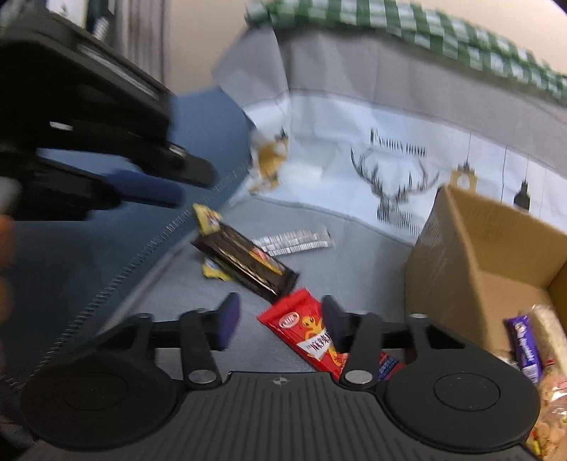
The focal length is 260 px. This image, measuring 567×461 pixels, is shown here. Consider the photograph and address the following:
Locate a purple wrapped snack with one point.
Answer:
[526, 348]

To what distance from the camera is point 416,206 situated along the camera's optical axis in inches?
17.92

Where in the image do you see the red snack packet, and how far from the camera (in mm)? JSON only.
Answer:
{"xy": [305, 326], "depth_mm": 242}

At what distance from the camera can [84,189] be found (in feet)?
0.396

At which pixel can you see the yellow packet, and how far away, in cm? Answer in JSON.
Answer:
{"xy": [207, 218], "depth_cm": 32.1}

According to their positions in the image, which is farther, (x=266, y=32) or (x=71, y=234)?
(x=266, y=32)

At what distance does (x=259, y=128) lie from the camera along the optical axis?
0.419 metres

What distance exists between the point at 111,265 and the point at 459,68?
0.654 m

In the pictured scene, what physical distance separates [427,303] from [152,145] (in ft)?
0.791

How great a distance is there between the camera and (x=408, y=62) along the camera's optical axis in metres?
0.395

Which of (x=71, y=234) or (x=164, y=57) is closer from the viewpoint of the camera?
(x=71, y=234)

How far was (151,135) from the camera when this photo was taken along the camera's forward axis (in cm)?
8.7

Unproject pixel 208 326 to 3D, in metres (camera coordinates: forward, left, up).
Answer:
(0.089, 0.026, -0.031)

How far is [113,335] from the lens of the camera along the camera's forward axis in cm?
7.0

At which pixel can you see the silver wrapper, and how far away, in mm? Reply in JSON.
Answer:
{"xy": [294, 239], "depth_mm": 347}

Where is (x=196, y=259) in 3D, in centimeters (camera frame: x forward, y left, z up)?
(32.3, 10.7, -2.6)

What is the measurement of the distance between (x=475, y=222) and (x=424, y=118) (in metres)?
0.281

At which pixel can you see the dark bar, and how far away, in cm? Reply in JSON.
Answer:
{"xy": [248, 259], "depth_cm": 27.9}

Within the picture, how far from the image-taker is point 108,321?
0.217 meters

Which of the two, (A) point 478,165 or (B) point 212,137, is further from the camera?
(A) point 478,165

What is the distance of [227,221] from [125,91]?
333 mm

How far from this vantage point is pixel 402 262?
33.6 cm

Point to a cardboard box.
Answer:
[471,248]
